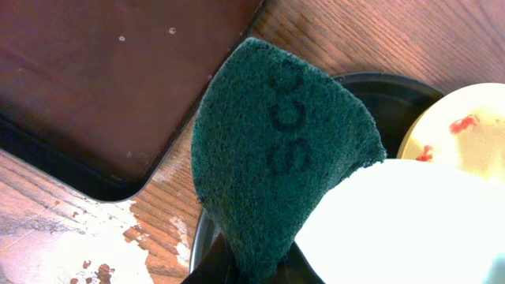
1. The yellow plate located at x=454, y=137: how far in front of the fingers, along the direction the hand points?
about 6 in
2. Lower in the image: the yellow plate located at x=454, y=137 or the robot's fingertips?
the robot's fingertips
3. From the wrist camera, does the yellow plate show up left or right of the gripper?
right
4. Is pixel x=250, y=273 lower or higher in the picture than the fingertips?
lower
